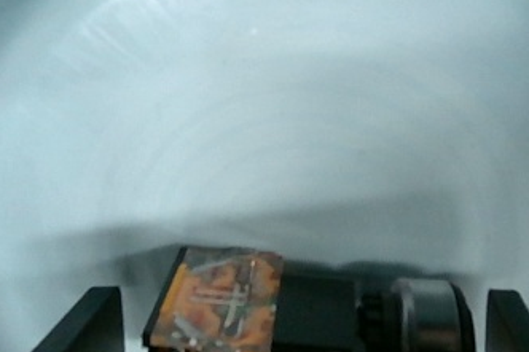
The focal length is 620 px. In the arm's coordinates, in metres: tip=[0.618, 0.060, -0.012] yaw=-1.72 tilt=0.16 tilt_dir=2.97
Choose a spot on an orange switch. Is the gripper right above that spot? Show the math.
Orange switch: at (290, 348)
Going straight down, the gripper lands at: (304, 323)
Gap right in the picture ≈ 0.001 m
Gap up in the picture ≈ 0.023 m (measured parallel to the ground, though from here the point appears below the landing spot)
Picture right, in the arm's axes = (cos(yaw), sin(yaw)) = (cos(-1.72), sin(-1.72)) = (-0.149, -0.989)
Picture up, in the arm's axes = (-sin(yaw), cos(yaw)) = (0.989, -0.149)
Move = gap right × picture right + gap up × picture up = 0.001 × (-0.149, -0.989) + 0.023 × (0.989, -0.149) = (0.023, -0.004) m
Goal = tip + move = (0.618, 0.060) + (0.023, -0.004) = (0.641, 0.056) m
Length of the move = √(0.023² + (-0.004)²) = 0.023 m
Lined up (within 0.02 m)? 0.023 ≥ 0.02, so no
